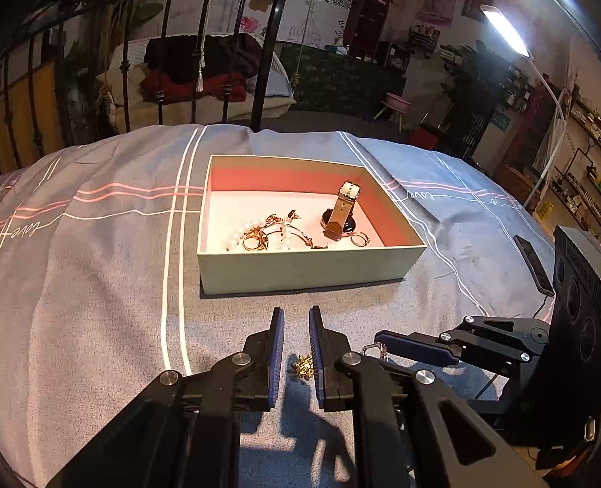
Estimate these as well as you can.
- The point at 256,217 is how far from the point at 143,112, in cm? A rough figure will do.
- 111cm
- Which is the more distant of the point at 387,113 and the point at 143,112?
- the point at 387,113
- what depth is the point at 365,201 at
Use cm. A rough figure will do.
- 30cm
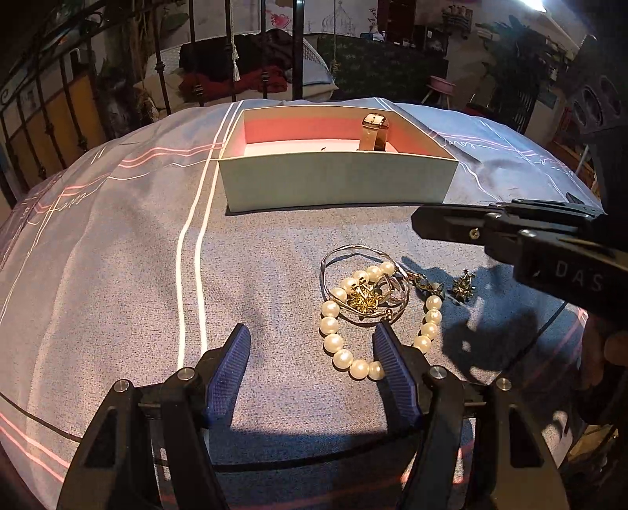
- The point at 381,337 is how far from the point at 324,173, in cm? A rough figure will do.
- 12cm
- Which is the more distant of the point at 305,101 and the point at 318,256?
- the point at 305,101
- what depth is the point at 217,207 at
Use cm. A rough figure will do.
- 19cm
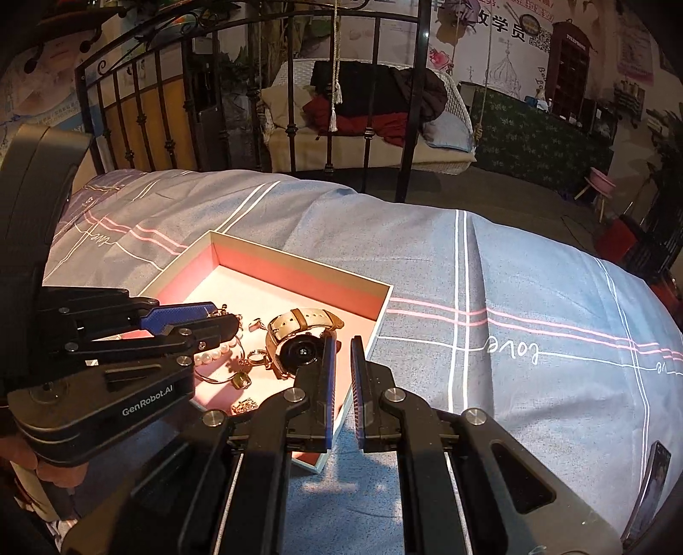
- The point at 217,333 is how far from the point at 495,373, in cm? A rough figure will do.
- 21cm
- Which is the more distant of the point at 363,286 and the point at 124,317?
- the point at 363,286
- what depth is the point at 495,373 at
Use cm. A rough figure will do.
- 18cm
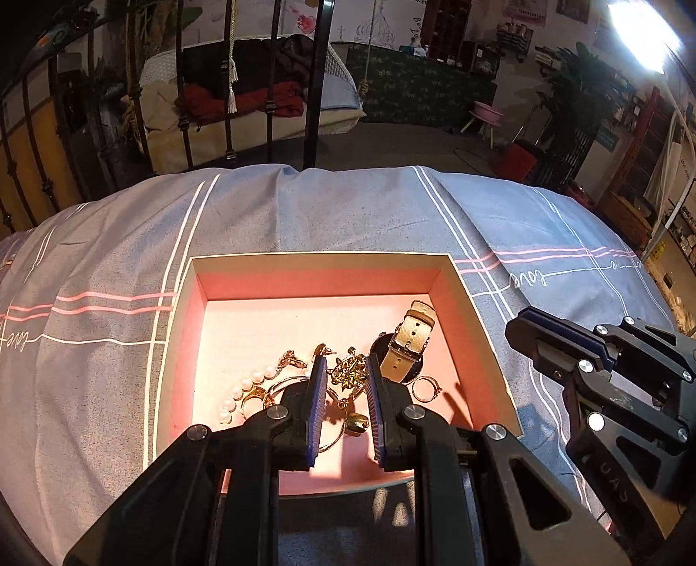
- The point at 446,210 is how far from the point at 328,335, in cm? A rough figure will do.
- 23cm
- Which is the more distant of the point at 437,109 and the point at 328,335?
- the point at 437,109
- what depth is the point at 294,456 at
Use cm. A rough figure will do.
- 7cm
